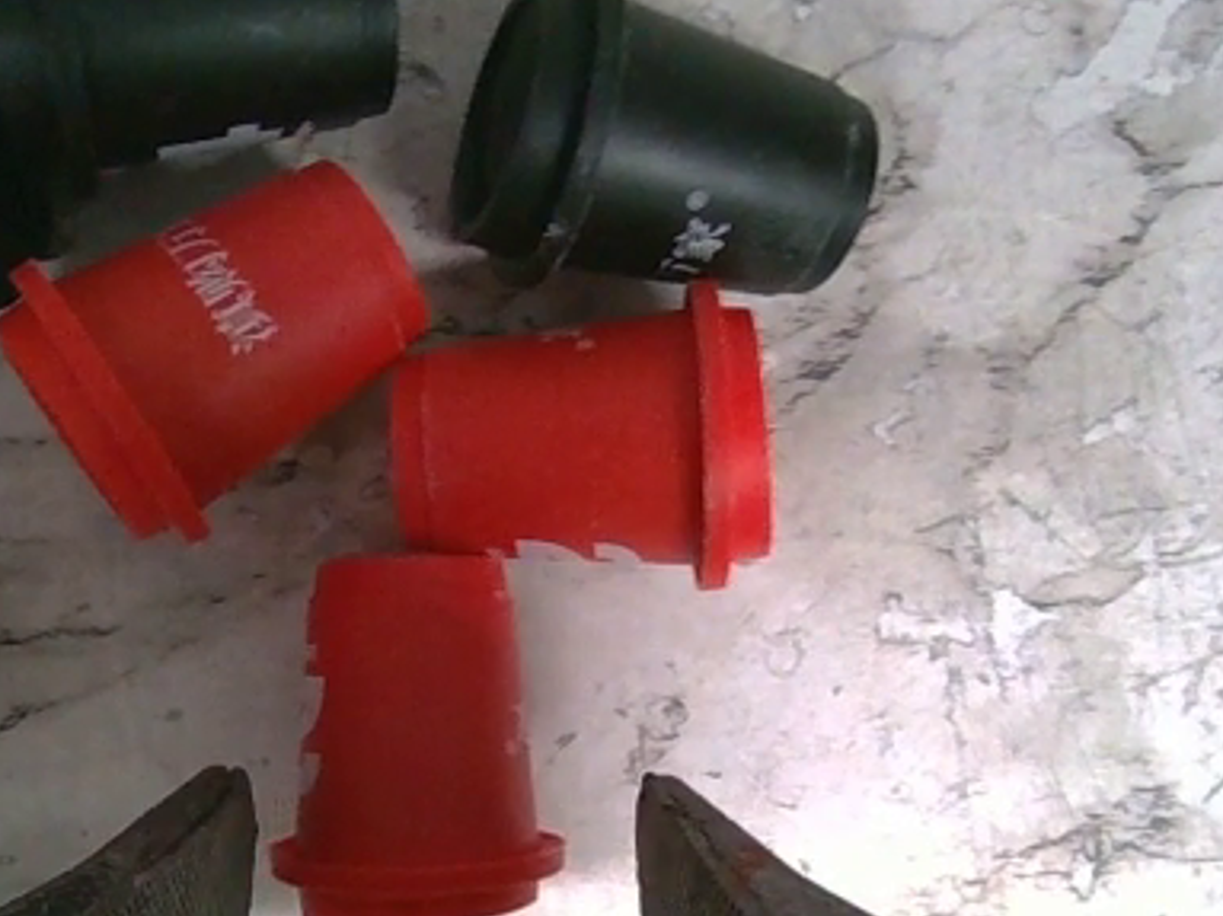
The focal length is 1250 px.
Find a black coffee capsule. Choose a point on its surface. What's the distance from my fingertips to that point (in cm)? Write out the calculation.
Where the fingertips would meet: at (402, 797), depth ≈ 15.0 cm
Black coffee capsule: at (637, 145), depth ≈ 13.2 cm
Forward = object depth - fingertip depth = 13.2 - 15.0 = -1.8 cm
Right of the fingertips ≈ 2.5 cm
Down from the fingertips ≈ -7.1 cm
Straight-line distance = √(forward² + right² + down²) = √((-1.8)² + 2.5² + (-7.1)²) = 7.7 cm
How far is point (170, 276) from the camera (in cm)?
13.3
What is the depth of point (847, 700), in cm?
17.7
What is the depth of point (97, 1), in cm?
12.5
